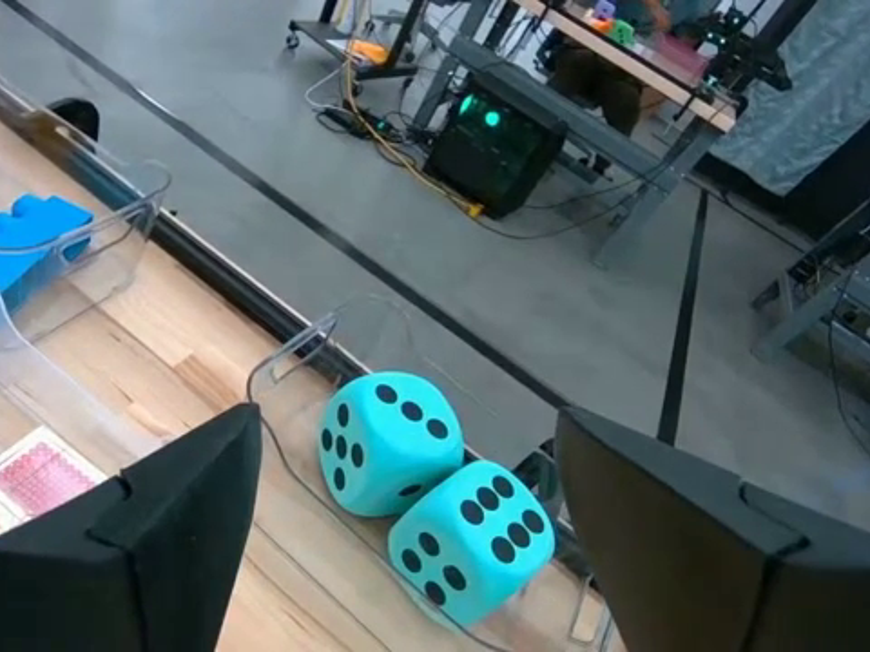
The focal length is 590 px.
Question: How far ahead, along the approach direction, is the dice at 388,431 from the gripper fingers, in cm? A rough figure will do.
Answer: I'd say 25 cm.

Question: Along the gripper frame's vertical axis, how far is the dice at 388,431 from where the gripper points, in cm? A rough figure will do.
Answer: Shift 15 cm down.

